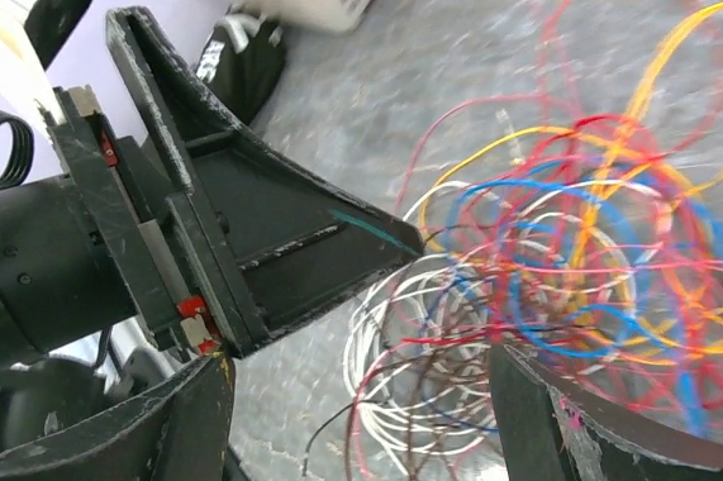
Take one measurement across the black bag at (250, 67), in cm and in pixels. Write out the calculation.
Physical size: about 7.5 cm
Edge pixels: (207, 44), (277, 81)
Size in the image = sqrt((277 - 207)^2 + (81 - 44)^2) = 79 px
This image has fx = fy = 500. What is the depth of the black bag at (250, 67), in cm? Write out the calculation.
Distance from the camera = focal length * physical size / size in the image = 500 * 7.5 / 79 = 47.5 cm
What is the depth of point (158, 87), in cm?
14.6
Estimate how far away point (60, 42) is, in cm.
20.0
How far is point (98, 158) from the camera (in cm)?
14.3
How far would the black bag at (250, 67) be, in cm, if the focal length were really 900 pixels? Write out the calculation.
Distance from the camera = focal length * physical size / size in the image = 900 * 7.5 / 79 = 85.4 cm
